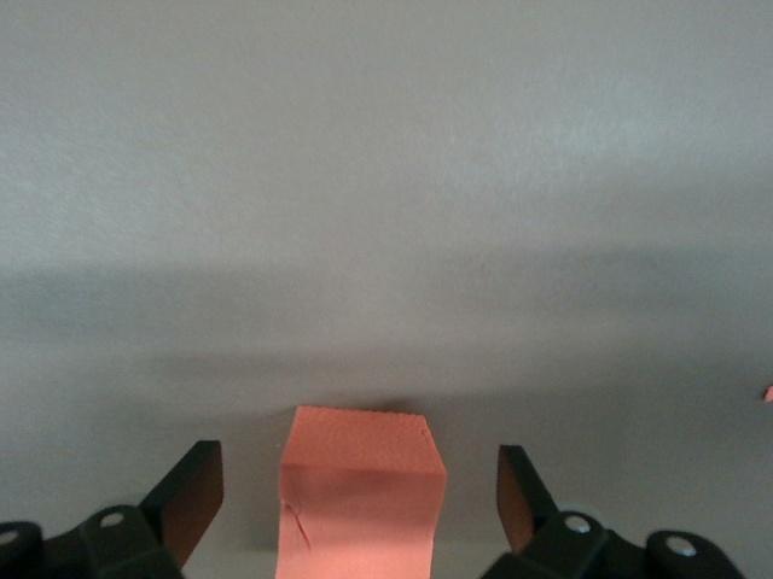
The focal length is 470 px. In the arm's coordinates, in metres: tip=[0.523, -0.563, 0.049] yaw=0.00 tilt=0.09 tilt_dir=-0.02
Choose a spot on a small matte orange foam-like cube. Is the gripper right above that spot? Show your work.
Small matte orange foam-like cube: pixel (360, 495)
Spot straight below the gripper: (360, 471)
Offset right in the picture ≈ 0.000 m
Offset up in the picture ≈ -0.004 m
Picture right, in the arm's axes = (cos(yaw), sin(yaw)) = (cos(0.00), sin(0.00)) = (1.000, 0.000)
Picture up, in the arm's axes = (-sin(yaw), cos(yaw)) = (0.000, 1.000)
Move = offset right × picture right + offset up × picture up = 0.000 × (1.000, 0.000) + (-0.004) × (0.000, 1.000) = (0.000, -0.004) m
Goal = tip + move = (0.523, -0.563) + (0.000, -0.004) = (0.523, -0.567) m
Length of the move = √(0.000² + (-0.004)²) = 0.004 m
Lined up (within 0.02 m)? 0.004 < 0.02, so yes
